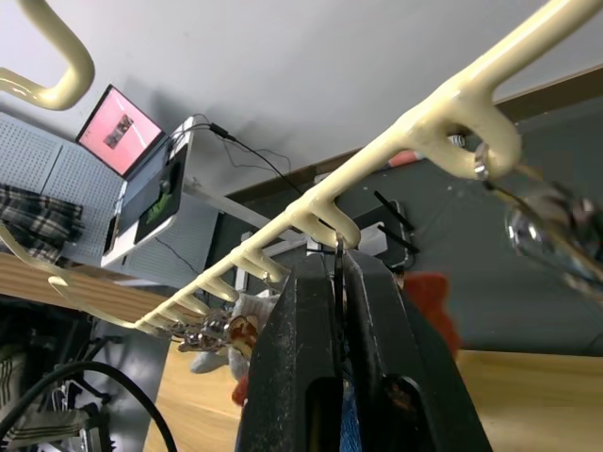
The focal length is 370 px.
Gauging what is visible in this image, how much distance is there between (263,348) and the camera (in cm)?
6.7

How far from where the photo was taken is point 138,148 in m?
1.229

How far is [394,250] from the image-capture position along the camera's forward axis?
1.050 m

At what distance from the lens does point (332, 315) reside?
70mm

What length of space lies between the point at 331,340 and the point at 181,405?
0.558 meters

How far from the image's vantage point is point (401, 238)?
1.043m

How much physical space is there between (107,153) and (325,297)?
55.49 inches

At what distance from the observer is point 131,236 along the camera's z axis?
1.106 metres

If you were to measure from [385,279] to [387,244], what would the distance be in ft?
3.345

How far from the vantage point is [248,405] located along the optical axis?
0.194ft

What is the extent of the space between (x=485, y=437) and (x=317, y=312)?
1.28 inches

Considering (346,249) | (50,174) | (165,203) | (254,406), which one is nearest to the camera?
(254,406)

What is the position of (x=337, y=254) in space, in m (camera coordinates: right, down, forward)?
(0.009, 0.008, 0.096)

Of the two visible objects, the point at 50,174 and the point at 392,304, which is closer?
the point at 392,304

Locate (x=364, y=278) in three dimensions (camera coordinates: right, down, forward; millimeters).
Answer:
(13, 11, 78)

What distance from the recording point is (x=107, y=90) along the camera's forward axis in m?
1.105

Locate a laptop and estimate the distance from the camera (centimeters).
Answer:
[122,132], 120.3 centimeters
